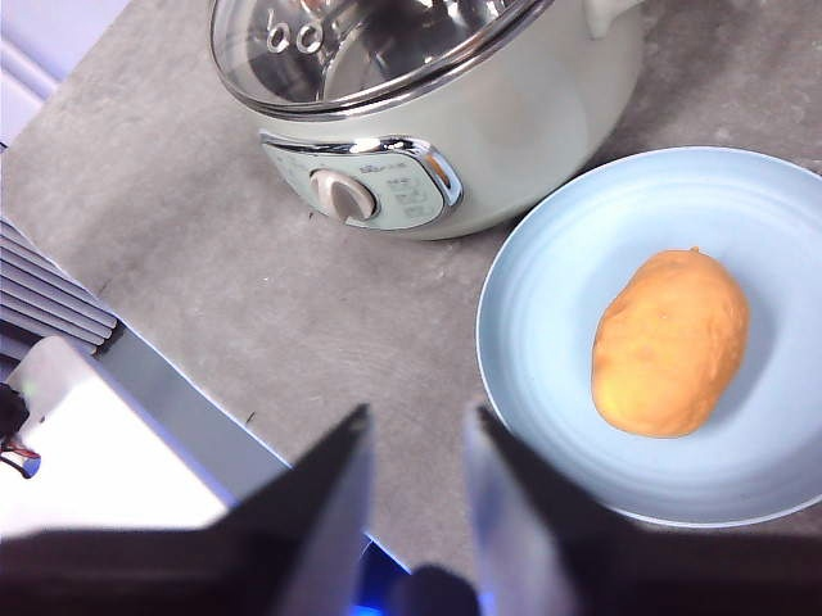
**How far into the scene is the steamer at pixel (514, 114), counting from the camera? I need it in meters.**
Approximately 0.288 m

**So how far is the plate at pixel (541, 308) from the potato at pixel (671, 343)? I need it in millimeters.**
Approximately 96 mm

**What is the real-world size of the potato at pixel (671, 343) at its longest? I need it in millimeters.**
Approximately 89 mm

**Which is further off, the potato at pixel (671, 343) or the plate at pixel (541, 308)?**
The plate

